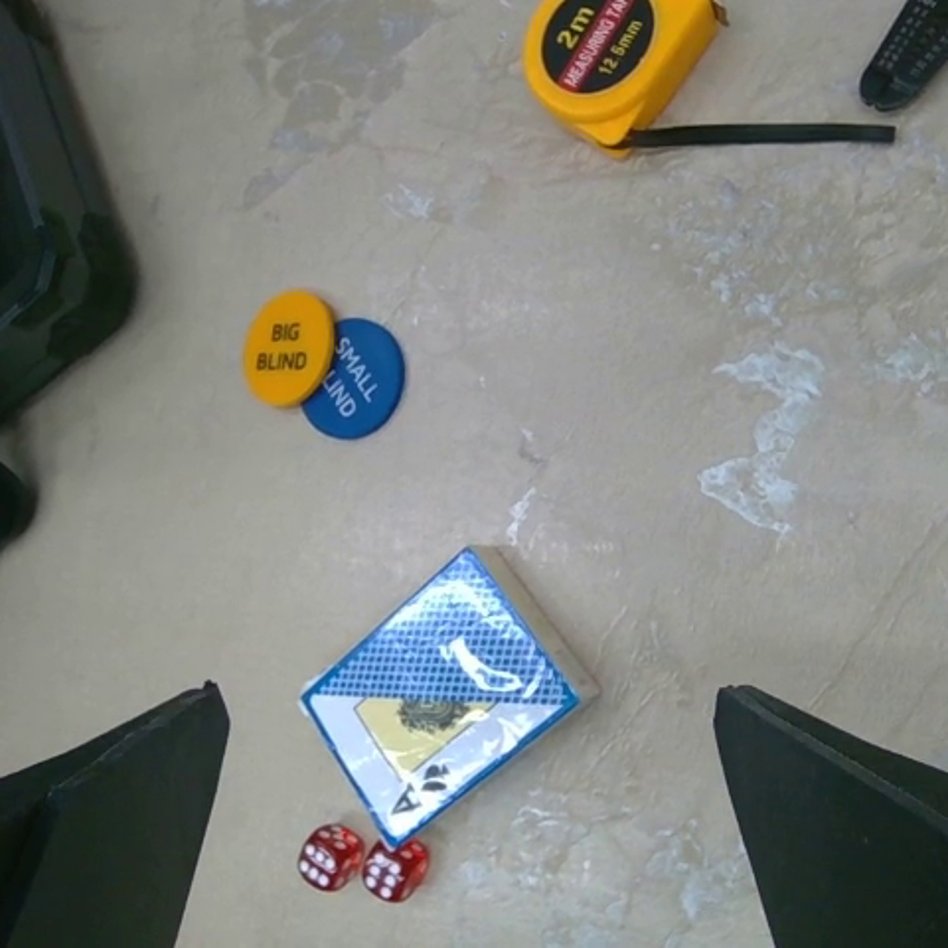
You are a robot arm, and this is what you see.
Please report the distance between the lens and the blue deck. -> 29.5 centimetres
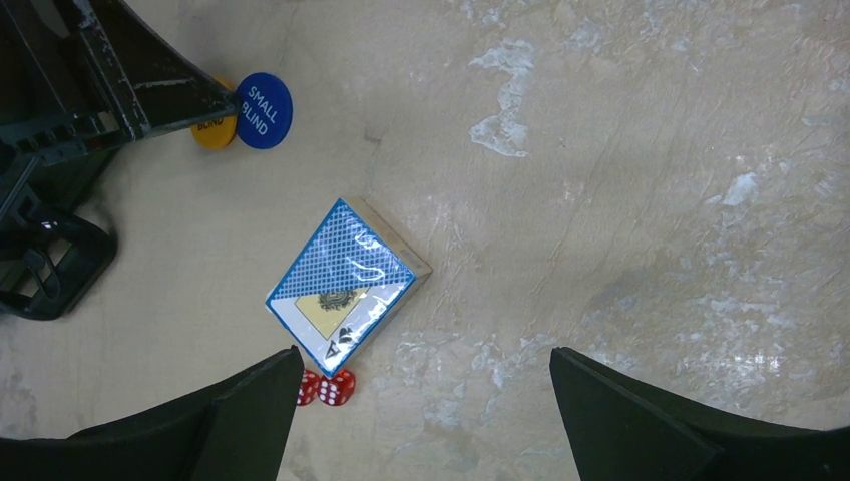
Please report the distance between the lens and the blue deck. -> 25.3 centimetres
